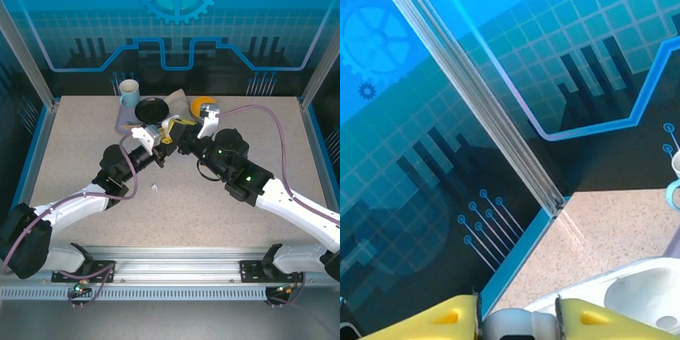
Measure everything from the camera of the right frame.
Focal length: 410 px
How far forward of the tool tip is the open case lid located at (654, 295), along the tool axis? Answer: About 1.9 cm along the axis.
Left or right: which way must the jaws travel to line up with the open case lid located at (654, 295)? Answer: Right, as far as I can tell.
